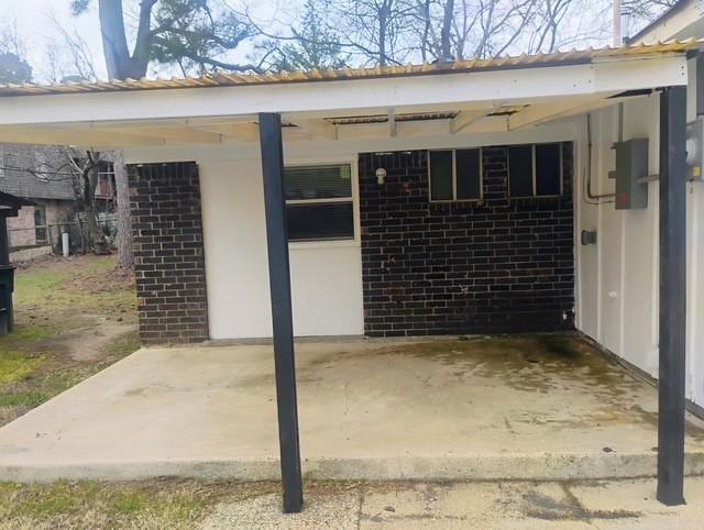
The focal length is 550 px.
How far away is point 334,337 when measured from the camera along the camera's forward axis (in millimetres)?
6742

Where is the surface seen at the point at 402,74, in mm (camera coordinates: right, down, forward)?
(278, -1059, 3068)

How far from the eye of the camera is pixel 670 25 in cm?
372

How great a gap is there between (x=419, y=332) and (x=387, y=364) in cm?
111

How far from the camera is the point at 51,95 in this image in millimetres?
3201

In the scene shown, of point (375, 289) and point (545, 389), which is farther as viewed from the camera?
point (375, 289)

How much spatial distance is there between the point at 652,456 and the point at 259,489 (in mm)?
2451

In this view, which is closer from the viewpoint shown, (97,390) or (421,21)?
(97,390)

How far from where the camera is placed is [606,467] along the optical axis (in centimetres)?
343

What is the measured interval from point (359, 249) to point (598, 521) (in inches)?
163

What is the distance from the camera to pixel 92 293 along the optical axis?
1312 cm

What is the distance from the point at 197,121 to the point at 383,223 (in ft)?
10.1

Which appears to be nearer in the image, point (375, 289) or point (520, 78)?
point (520, 78)

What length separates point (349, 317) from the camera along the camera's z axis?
22.1 ft

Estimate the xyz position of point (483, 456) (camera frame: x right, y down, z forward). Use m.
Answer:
(0.83, 1.21, 3.48)

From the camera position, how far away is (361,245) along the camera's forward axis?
6.57 metres

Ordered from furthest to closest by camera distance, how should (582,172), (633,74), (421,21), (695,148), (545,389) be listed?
1. (421,21)
2. (582,172)
3. (545,389)
4. (695,148)
5. (633,74)

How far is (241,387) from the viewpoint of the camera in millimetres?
5129

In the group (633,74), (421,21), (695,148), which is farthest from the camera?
(421,21)

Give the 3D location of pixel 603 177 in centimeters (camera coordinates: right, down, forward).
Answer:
(252, -88, 554)

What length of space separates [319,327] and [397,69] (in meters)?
4.21

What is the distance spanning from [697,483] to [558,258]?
3.42 metres

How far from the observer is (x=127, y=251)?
53.0 feet
